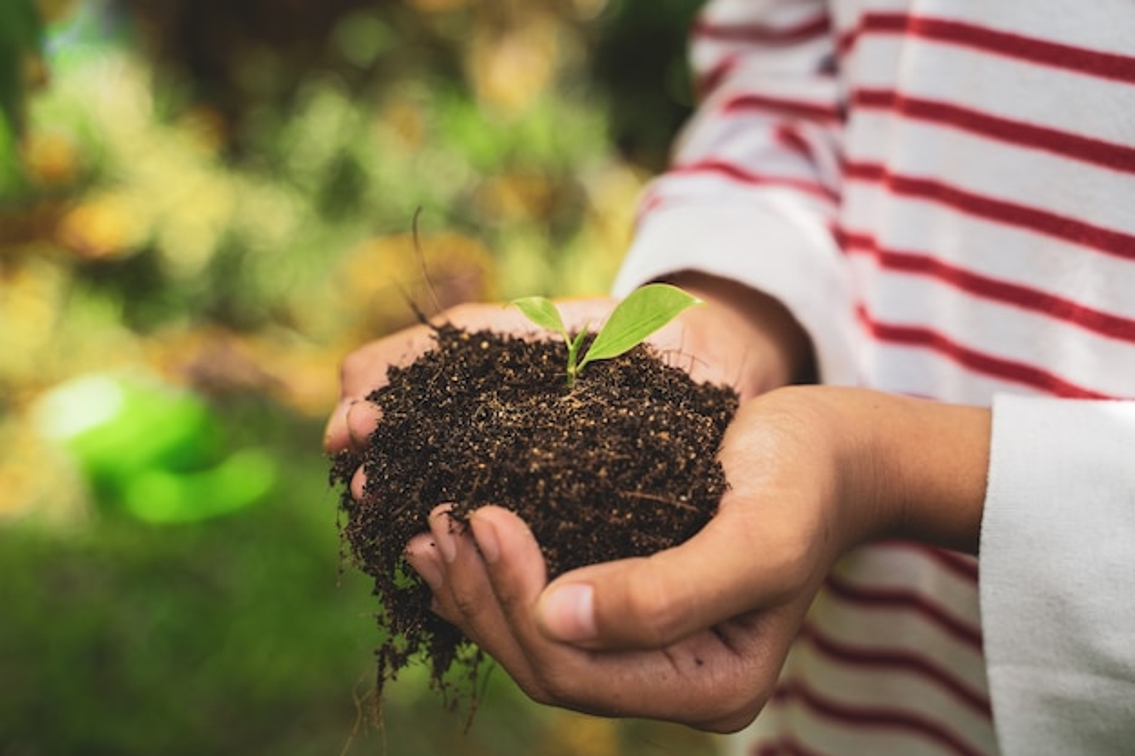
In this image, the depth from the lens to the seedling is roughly 515 mm.
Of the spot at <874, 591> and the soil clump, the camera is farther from the spot at <874, 591>.
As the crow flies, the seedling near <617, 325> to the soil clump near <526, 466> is 64 mm.
